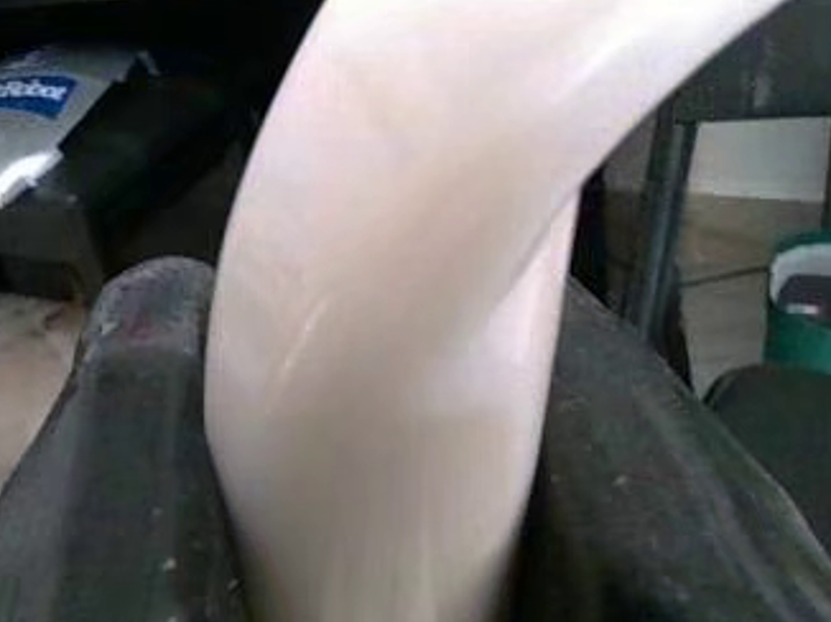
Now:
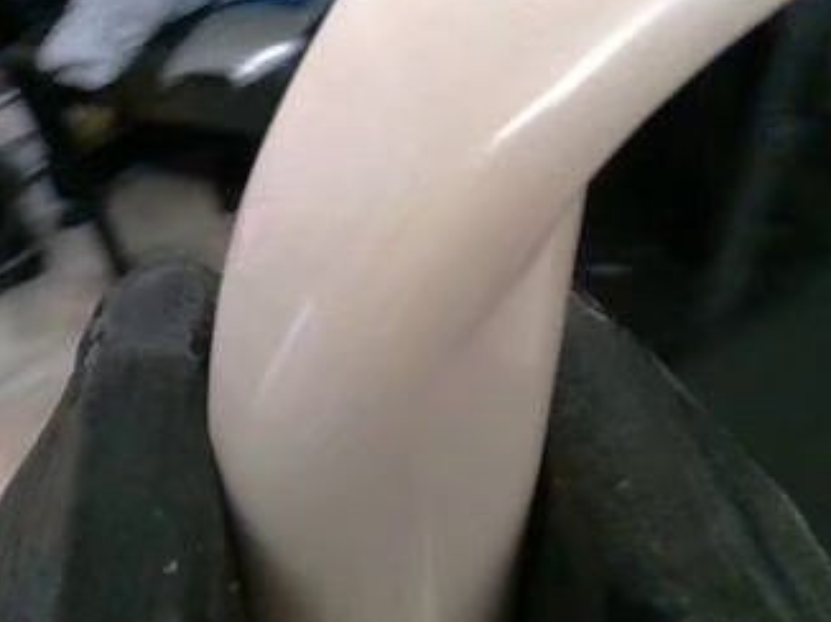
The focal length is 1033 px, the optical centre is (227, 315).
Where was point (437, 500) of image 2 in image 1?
moved
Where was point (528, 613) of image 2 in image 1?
on the gripper
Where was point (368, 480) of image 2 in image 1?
moved
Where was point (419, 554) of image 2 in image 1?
moved
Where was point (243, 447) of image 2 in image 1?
moved
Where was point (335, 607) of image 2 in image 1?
moved
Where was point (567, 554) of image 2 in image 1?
on the gripper
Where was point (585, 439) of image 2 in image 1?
on the gripper
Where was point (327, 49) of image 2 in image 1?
moved
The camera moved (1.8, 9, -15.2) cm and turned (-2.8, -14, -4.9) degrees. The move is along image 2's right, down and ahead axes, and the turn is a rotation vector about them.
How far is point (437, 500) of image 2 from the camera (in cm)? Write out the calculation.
Same point in image 1: it moved, so can't triangulate
Depth ≈ 6.1 cm
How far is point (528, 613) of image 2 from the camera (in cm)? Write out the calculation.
Same point in image 1: it moves with the camera, so can't triangulate
Depth ≈ 6.7 cm
